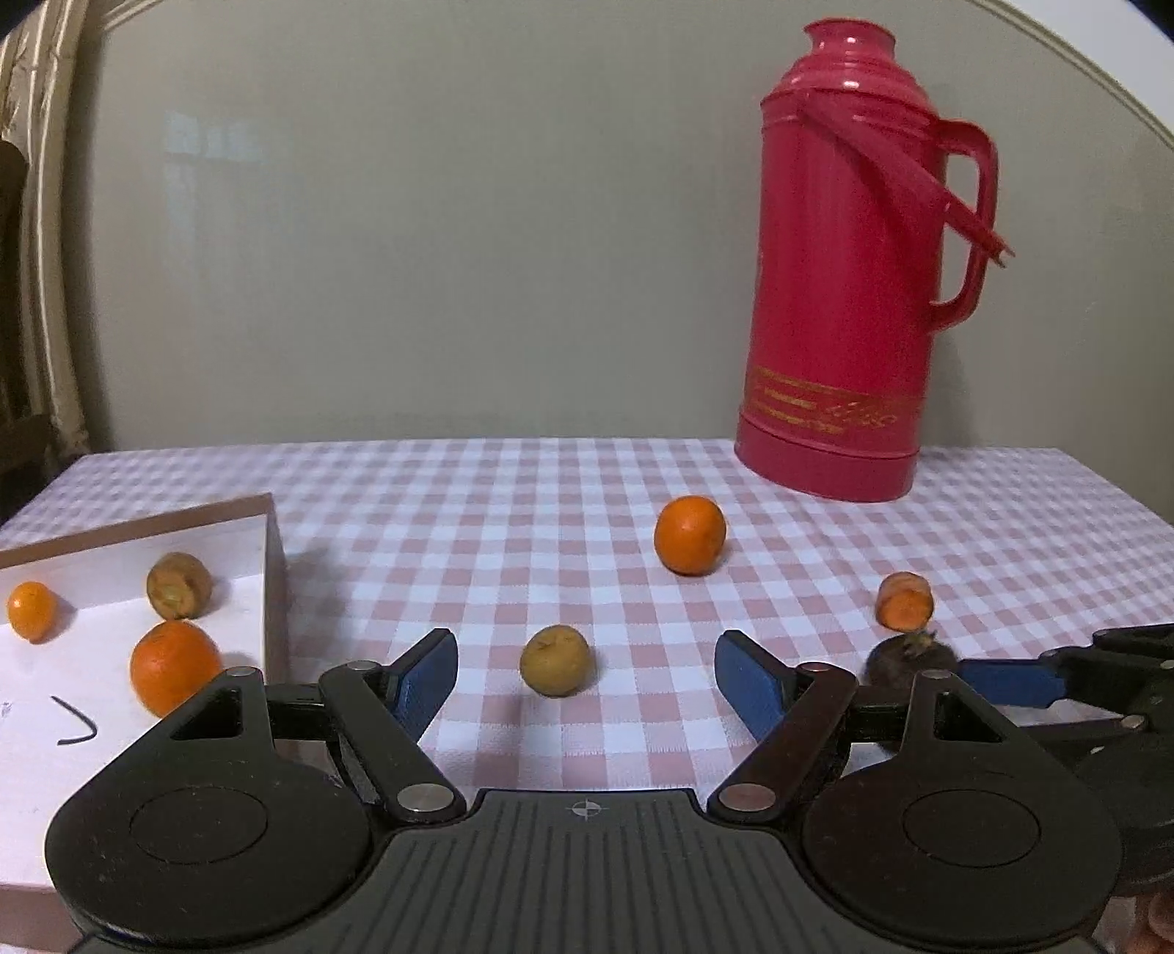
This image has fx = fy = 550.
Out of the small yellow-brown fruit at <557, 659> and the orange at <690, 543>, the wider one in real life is the orange.
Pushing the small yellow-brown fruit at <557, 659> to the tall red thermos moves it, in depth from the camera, farther
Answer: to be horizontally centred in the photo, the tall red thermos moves left.
